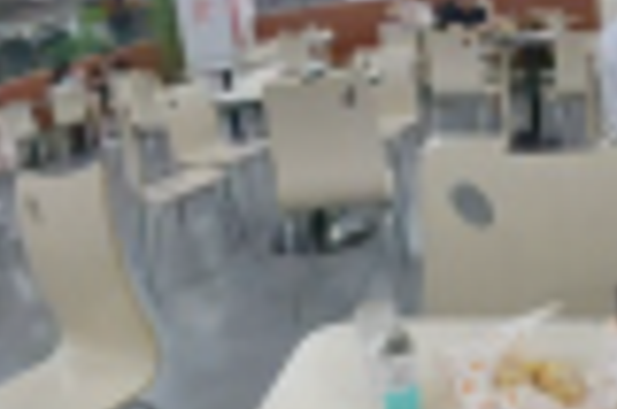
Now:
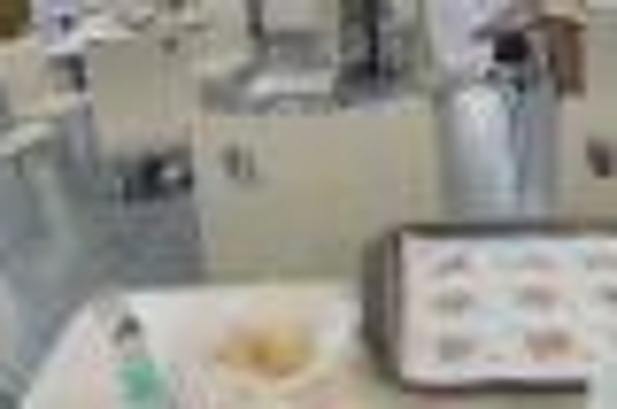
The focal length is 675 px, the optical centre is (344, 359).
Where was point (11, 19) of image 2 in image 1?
[169, 68]
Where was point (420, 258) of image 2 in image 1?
out of view
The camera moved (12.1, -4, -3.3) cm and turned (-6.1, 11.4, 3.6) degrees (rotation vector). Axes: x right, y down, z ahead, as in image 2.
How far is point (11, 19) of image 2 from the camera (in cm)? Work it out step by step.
Match in image 1: (169, 68)
Lens distortion: too large to triangulate
Depth: about 593.4 cm
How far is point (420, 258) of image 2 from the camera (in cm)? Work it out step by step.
Match in image 1: out of view, so can't triangulate
Depth: about 74.7 cm
